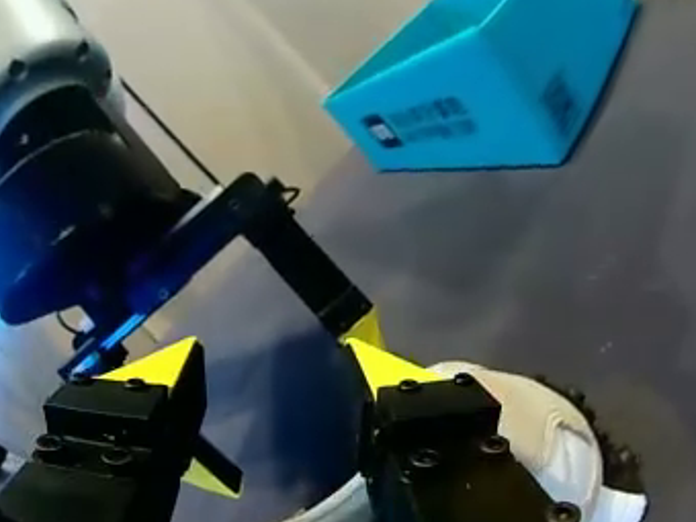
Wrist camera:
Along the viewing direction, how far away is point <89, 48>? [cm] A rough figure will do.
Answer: 15 centimetres
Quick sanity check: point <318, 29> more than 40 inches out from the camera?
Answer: yes
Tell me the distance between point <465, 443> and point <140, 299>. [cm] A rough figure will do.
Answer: 14 centimetres
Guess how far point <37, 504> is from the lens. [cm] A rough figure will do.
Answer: 5 centimetres
